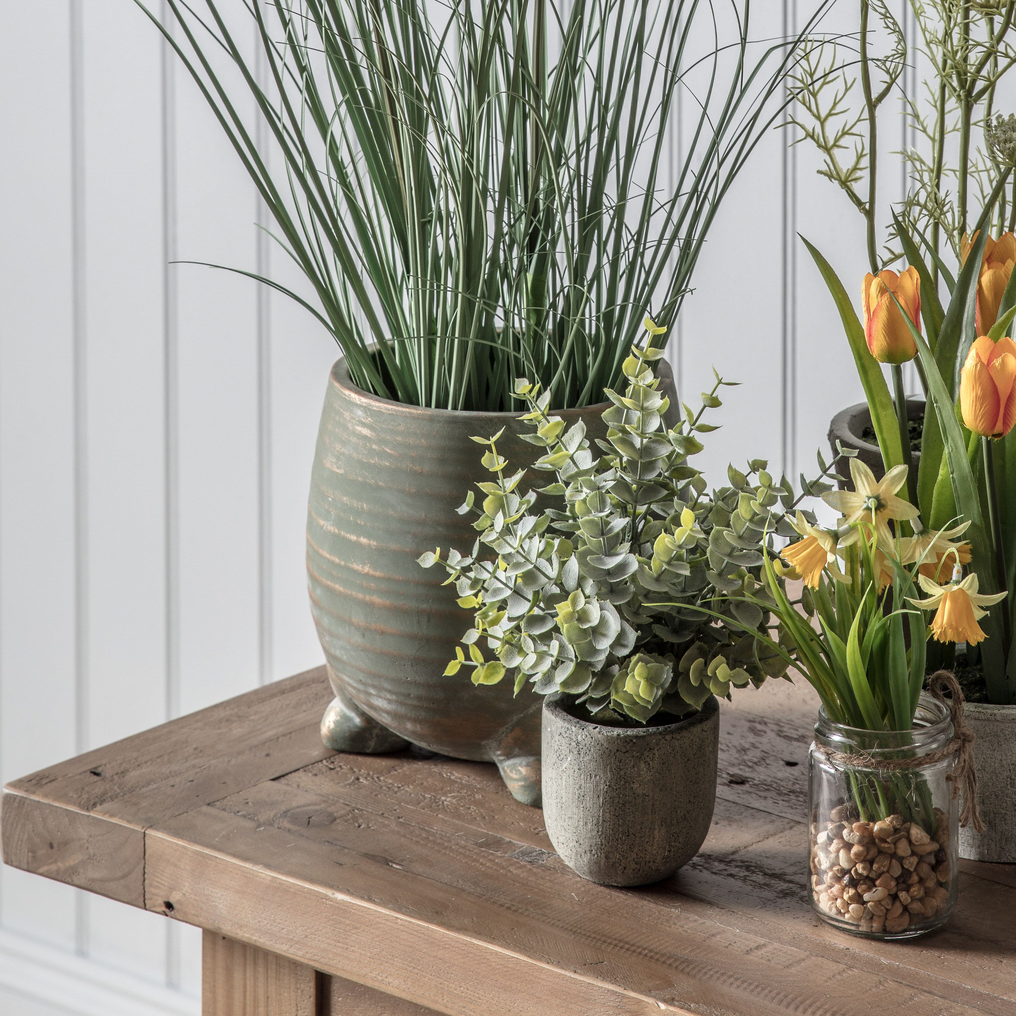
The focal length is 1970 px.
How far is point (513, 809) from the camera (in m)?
1.13
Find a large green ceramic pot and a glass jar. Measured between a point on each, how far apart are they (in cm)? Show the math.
Large green ceramic pot: at (398, 597), depth ≈ 109.4 cm
Glass jar: at (883, 826), depth ≈ 96.8 cm
Offset in the image plane ≈ 26.8 cm
Depth offset = 109.4 − 96.8 = 12.6 cm
Distance = √(offset in the image plane² + depth offset²) = √(26.8² + 12.6²) = 29.6 cm
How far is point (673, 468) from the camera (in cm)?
103.9
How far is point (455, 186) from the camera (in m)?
1.06
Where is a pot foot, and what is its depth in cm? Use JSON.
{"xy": [356, 731], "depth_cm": 119.8}
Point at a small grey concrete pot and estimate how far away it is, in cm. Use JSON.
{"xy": [628, 792], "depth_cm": 100.3}
